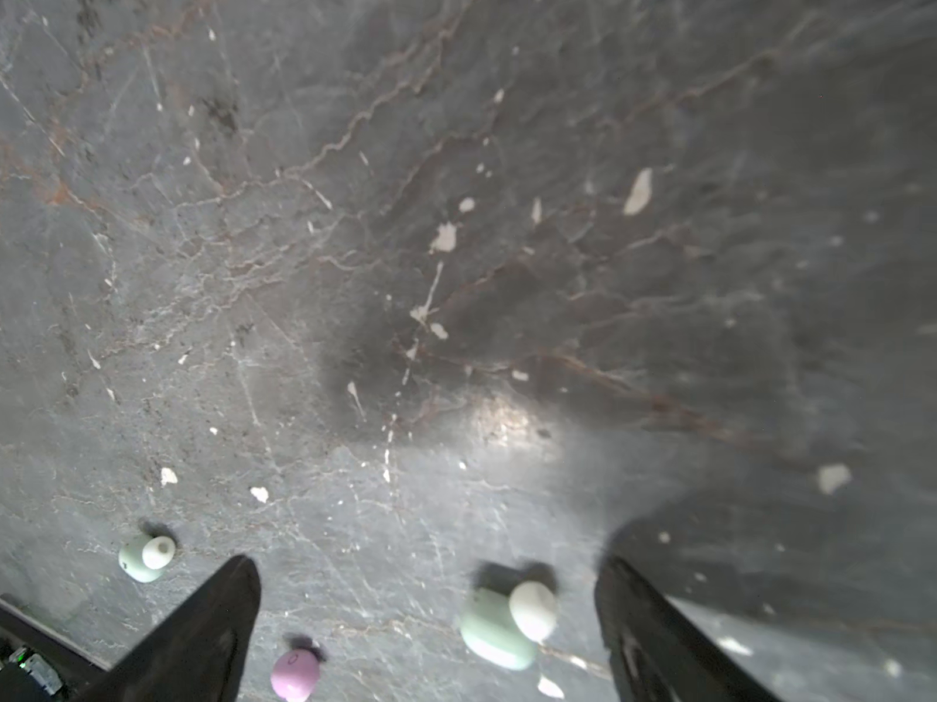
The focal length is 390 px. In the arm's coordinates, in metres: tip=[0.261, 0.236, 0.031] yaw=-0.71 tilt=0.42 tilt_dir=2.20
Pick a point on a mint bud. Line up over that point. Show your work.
Mint bud: pixel (499, 626)
Spot straight below the gripper: (454, 514)
Offset right in the image: about 0.016 m
Offset up in the image: about -0.027 m
Image right, in the arm's axes = (cos(yaw), sin(yaw)) = (cos(-0.71), sin(-0.71)) = (0.758, -0.652)
Image up, in the arm's axes = (-sin(yaw), cos(yaw)) = (0.652, 0.758)
Move = offset right * image right + offset up * image up = 0.016 * (0.758, -0.652) + (-0.027) * (0.652, 0.758) = (-0.005, -0.031) m
New position = tip + move = (0.261, 0.236) + (-0.005, -0.031) = (0.256, 0.205) m
Distance to move = sqrt((-0.005)^2 + (-0.031)^2) = 0.031 m
Lined up already (within 0.02 m)? 0.031 >= 0.02, so no
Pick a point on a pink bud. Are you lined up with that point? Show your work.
Pink bud: pixel (294, 673)
Spot straight below the gripper: (454, 514)
Offset right in the image: about -0.064 m
Offset up in the image: about -0.092 m
Image right, in the arm's axes = (cos(yaw), sin(yaw)) = (cos(-0.71), sin(-0.71)) = (0.758, -0.652)
Image up, in the arm's axes = (-sin(yaw), cos(yaw)) = (0.652, 0.758)
Move = offset right * image right + offset up * image up = -0.064 * (0.758, -0.652) + (-0.092) * (0.652, 0.758) = (-0.108, -0.028) m
New position = tip + move = (0.261, 0.236) + (-0.108, -0.028) = (0.153, 0.208) m
Distance to move = sqrt((-0.108)^2 + (-0.028)^2) = 0.112 m
Lined up (within 0.02 m)? 0.112 >= 0.02, so no
